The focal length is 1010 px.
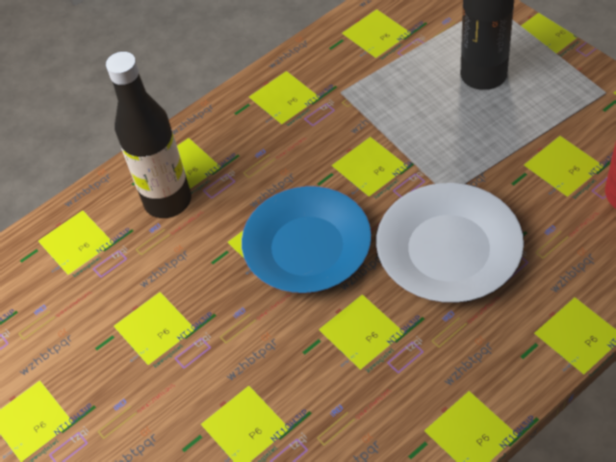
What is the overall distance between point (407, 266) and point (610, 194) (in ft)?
0.81

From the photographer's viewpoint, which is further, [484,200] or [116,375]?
[484,200]

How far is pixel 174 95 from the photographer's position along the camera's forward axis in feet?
8.14

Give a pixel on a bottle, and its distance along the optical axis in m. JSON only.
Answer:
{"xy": [147, 141], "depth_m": 1.097}

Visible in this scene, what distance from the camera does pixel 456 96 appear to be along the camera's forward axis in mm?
1274

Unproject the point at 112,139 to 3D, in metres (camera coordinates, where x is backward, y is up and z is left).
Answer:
(-2.417, 0.220, 0.468)

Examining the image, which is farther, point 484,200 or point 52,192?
point 52,192

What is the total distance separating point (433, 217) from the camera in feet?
3.83

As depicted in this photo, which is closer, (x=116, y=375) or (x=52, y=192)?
(x=116, y=375)

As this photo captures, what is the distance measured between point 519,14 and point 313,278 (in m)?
0.49

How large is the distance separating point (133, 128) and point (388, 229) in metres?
0.31

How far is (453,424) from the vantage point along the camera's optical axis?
1020 mm

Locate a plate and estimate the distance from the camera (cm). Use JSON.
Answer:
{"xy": [449, 242], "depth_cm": 114.5}

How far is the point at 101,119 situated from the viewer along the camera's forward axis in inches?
96.72

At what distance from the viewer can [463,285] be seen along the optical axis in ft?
3.62

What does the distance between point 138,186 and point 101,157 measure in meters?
1.25

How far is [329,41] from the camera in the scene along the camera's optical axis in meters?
1.36

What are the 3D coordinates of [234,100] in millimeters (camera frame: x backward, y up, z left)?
(-1310, 169, 95)

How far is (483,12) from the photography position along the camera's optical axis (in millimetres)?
1173
